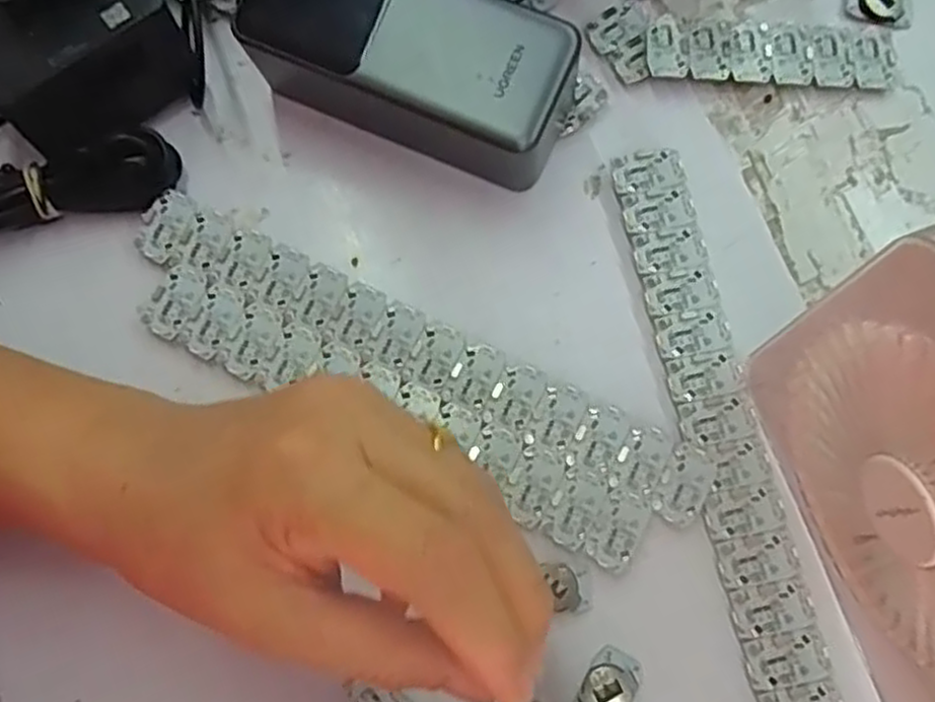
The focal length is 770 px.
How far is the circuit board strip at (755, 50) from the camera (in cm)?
33.7
